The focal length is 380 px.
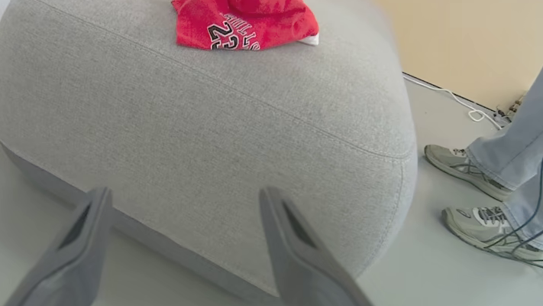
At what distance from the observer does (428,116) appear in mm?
1643

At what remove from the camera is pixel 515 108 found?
6.505 ft

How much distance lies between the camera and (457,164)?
1252mm

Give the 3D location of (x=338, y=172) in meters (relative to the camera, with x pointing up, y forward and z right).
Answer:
(-0.019, 0.396, 0.065)

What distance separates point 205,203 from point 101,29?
23.1 cm

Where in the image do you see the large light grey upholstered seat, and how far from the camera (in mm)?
(200, 110), 391 mm

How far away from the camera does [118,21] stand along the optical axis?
0.397 metres

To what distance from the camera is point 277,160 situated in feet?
1.295

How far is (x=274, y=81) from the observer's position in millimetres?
405

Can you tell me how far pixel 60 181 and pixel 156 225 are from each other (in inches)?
6.27

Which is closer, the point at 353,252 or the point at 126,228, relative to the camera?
the point at 353,252

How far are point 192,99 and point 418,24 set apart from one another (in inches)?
69.21

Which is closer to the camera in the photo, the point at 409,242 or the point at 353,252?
the point at 353,252

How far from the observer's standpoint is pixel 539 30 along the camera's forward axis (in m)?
1.817

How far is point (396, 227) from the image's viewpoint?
1.467 feet

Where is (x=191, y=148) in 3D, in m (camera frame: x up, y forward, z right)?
(0.004, 0.402, -0.086)

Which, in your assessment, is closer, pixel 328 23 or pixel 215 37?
pixel 215 37

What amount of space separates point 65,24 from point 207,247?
31.6 cm
